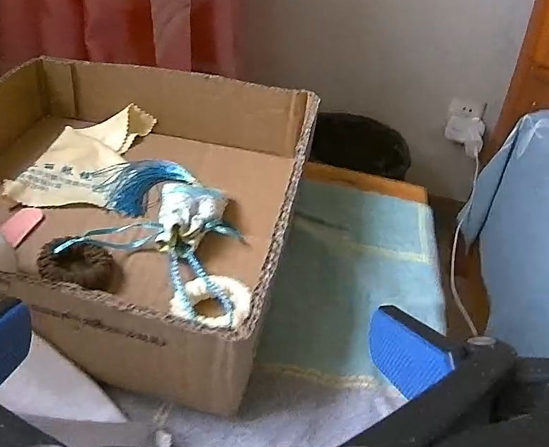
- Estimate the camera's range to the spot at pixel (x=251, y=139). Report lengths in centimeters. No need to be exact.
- around 43 cm
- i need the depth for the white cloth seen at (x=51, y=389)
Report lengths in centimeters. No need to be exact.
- around 25 cm
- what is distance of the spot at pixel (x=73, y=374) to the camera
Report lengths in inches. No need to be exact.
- around 10 in
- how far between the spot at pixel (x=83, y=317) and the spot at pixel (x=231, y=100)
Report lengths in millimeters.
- around 242 mm
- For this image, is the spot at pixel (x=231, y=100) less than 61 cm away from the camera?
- yep
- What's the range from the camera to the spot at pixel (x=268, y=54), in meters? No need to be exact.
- around 1.09 m
